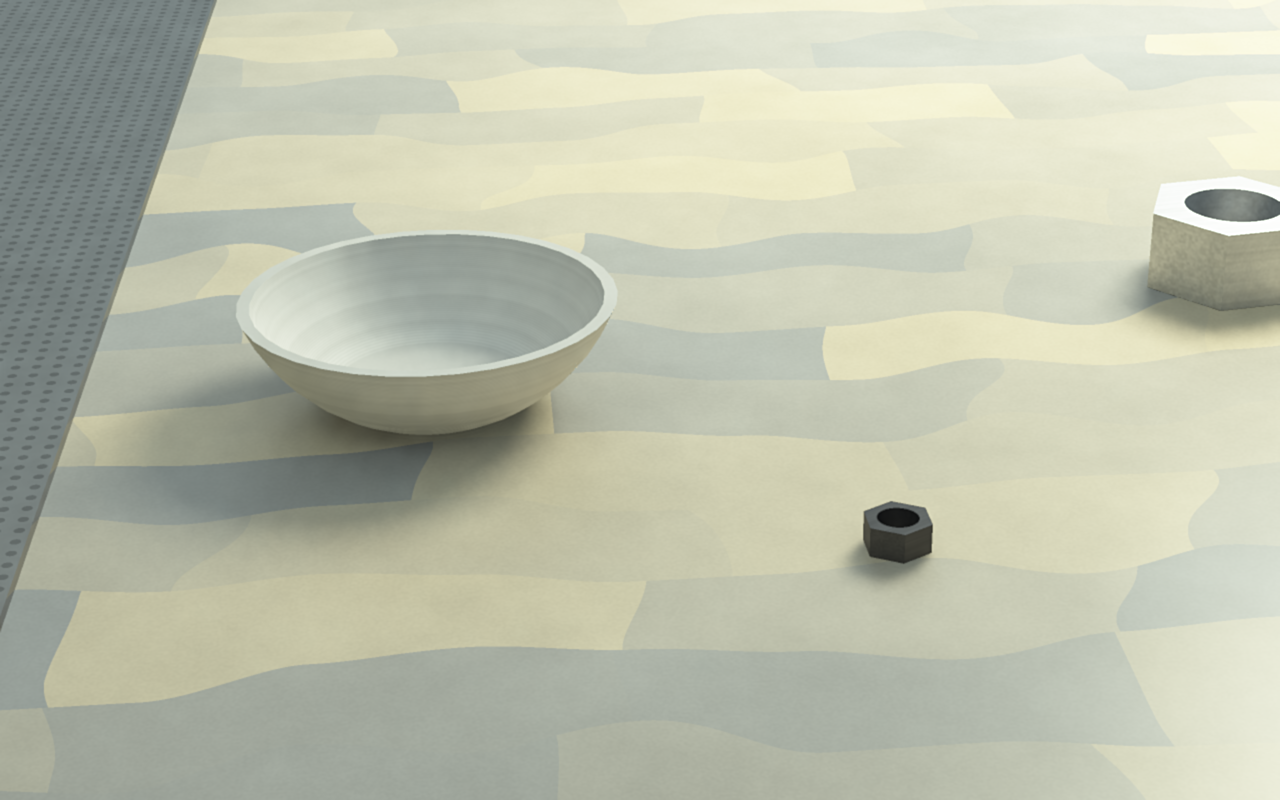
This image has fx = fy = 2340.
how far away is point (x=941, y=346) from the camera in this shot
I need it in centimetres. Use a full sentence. The distance from the camera to point (x=941, y=346) comes out to 56.9 cm.
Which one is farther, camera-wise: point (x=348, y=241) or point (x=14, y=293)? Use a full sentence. Given point (x=348, y=241) and point (x=14, y=293), the farther one from the lens is point (x=14, y=293).
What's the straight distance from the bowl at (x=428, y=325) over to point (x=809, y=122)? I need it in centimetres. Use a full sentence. The vector from the bowl at (x=428, y=325) to point (x=809, y=122) has a length of 20.0 cm.
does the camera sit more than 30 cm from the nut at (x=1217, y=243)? Yes.
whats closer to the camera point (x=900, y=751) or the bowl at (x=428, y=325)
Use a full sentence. Depth-wise, of point (x=900, y=751) and the bowl at (x=428, y=325), the nearer is point (x=900, y=751).
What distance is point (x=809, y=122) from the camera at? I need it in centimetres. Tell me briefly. Point (x=809, y=122) is at a depth of 72.6 cm.
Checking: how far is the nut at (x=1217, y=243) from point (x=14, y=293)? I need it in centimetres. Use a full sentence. Measured in 3D, the distance from the nut at (x=1217, y=243) to point (x=14, y=293) is 233.3 cm.
